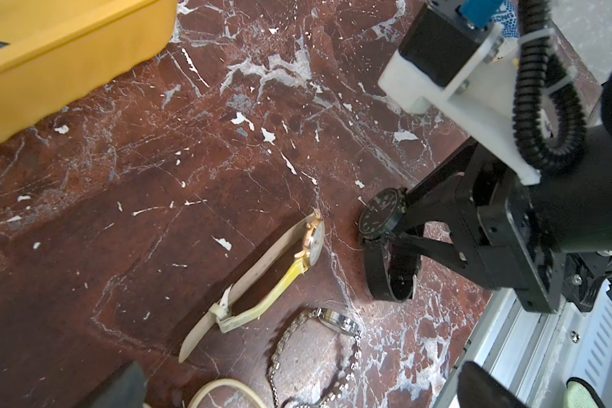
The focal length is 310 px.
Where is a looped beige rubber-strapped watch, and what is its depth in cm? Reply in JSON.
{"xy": [307, 233], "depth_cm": 19.8}
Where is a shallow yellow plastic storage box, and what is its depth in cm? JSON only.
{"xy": [85, 17], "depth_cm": 14.0}
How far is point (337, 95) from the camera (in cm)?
27.2
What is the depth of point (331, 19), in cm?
29.5
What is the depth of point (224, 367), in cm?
18.2
